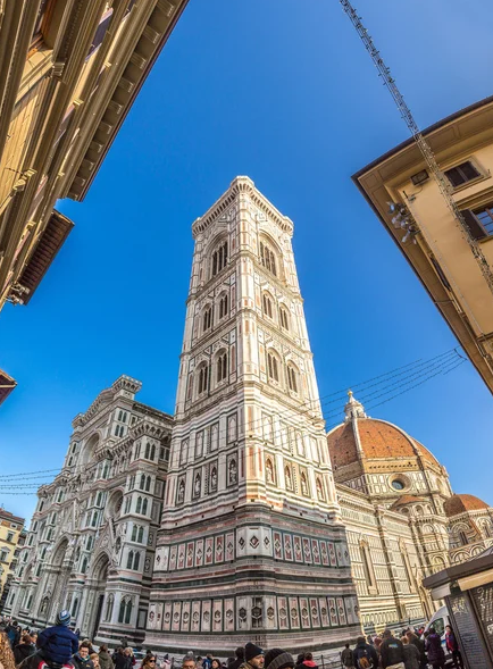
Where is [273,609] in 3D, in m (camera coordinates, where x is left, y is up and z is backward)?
(-1.18, -12.15, -16.63)

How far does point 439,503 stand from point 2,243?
59.8 meters

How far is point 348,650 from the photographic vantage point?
1164cm

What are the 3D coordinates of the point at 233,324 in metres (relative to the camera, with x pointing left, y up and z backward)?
(0.95, 0.74, -27.52)

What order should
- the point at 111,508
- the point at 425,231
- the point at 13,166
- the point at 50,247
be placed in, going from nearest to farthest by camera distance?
1. the point at 13,166
2. the point at 425,231
3. the point at 50,247
4. the point at 111,508

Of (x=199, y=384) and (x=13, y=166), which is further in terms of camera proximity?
(x=199, y=384)

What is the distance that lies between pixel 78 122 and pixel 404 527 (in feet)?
167

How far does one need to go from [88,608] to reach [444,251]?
30.2 metres

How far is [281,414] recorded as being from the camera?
24.4m

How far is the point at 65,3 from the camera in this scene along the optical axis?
5204 millimetres

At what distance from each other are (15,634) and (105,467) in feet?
55.8

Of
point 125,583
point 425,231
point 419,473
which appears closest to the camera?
point 425,231

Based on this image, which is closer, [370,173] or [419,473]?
[370,173]

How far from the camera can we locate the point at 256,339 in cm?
2603

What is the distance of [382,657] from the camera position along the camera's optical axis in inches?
317

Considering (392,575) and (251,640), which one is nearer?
(251,640)

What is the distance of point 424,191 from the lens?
12998mm

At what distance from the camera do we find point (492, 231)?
36.6 ft

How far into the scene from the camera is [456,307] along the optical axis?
1359cm

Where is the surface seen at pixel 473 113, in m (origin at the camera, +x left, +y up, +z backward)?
(-7.38, 7.21, -12.26)

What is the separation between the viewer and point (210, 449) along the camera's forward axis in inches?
918

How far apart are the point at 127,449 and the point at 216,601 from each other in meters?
15.6

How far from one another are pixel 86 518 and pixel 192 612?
15259 millimetres
